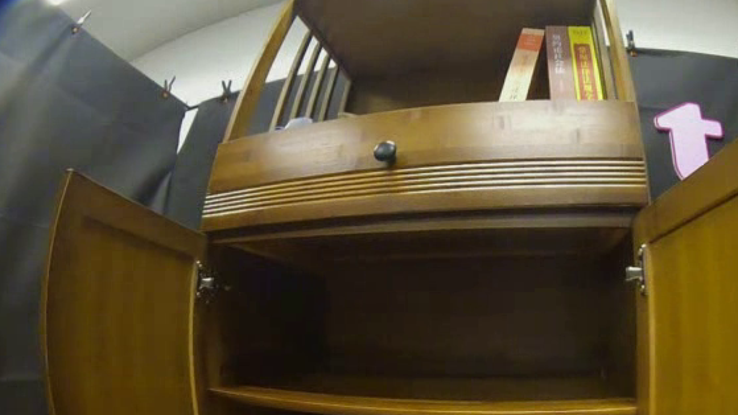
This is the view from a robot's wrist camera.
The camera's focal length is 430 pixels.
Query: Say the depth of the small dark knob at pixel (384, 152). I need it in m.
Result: 0.490 meters
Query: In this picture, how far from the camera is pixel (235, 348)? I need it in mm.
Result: 621 millimeters
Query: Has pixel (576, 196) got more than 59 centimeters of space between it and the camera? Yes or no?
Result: no
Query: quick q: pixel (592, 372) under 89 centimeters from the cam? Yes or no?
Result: yes
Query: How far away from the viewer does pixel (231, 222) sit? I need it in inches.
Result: 22.3 inches
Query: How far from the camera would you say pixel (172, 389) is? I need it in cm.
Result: 48.9 centimeters
